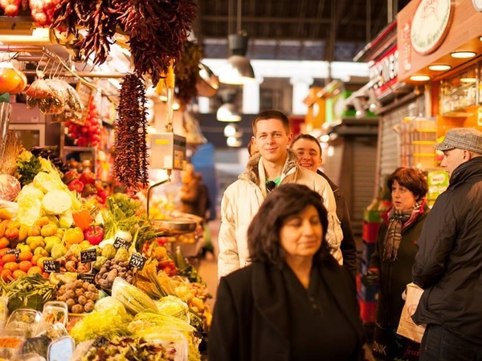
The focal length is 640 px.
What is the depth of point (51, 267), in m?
4.234
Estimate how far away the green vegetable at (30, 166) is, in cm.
528.5
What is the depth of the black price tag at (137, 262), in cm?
428.9
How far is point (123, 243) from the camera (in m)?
4.492
